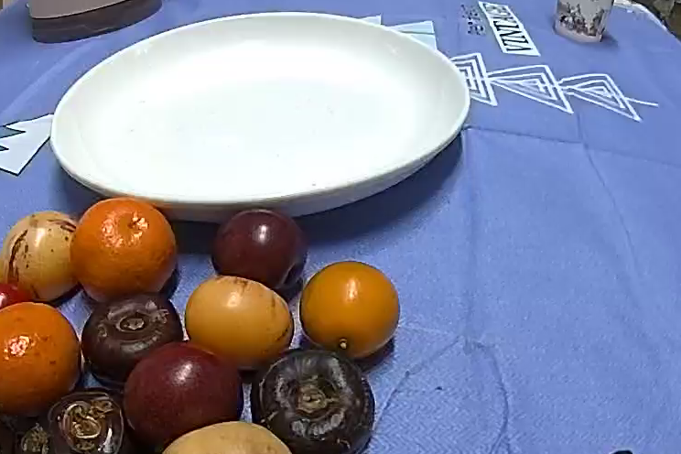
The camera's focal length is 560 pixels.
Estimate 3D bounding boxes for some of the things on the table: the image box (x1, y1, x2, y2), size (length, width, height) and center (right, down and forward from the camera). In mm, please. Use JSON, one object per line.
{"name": "yellow orange fruit", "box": [299, 261, 399, 359], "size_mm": [34, 28, 32], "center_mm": [3, 37, 211]}

